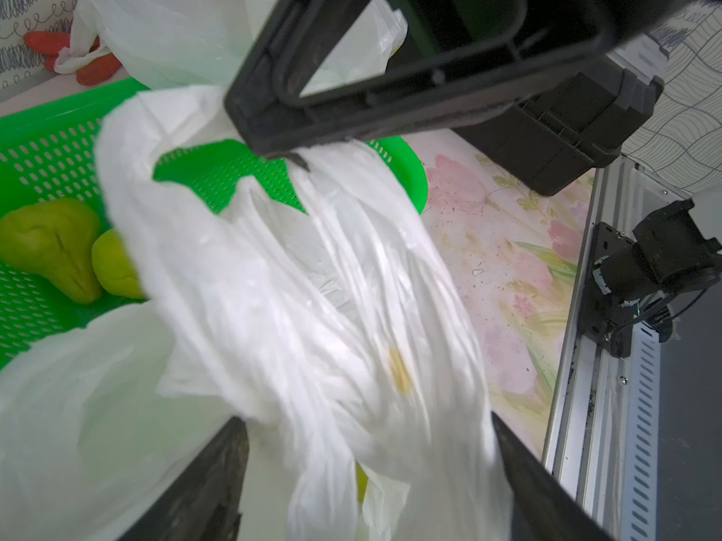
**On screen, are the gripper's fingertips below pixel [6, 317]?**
Yep.

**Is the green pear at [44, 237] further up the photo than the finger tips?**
Yep.

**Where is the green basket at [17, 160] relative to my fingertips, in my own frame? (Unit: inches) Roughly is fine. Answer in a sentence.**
The fingertips need to go 11 in left, 1 in up and 8 in forward.

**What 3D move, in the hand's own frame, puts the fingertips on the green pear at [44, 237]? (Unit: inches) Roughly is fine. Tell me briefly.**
Move 10 in left, 1 in down and 7 in forward.

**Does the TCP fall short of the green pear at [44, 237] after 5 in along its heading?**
Yep

